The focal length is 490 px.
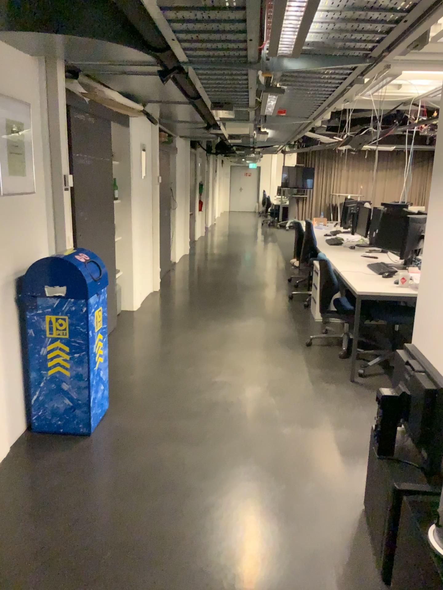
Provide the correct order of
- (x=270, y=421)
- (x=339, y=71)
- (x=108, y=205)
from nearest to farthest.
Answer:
(x=339, y=71) → (x=270, y=421) → (x=108, y=205)

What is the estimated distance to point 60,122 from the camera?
3.15 meters

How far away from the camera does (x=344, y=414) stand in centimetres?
328

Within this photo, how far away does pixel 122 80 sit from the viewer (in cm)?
370

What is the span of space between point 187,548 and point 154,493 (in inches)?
16.0

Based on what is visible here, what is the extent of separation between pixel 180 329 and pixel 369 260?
1.97m

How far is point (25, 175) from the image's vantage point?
279 centimetres

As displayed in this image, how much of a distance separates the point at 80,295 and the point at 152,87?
7.07 feet

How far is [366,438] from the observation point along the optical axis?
9.78ft

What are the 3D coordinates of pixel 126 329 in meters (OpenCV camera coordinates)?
(-0.94, 0.41, 4.95)

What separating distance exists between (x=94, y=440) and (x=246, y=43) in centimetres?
227

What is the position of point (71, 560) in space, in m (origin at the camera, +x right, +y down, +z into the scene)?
(-0.60, 1.09, 1.98)

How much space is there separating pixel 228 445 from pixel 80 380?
0.94 meters

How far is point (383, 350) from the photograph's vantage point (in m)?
4.22

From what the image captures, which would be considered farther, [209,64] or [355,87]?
[355,87]

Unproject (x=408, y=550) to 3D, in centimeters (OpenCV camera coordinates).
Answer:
(61, 85, 159)

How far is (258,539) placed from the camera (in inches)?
83.9

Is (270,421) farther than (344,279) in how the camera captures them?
No

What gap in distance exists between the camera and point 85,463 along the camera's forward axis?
104 inches

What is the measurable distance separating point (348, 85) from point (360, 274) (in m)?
1.67

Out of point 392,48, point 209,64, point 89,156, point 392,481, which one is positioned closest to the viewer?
point 392,481

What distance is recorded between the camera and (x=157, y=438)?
9.62 feet

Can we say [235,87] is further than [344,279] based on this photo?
No
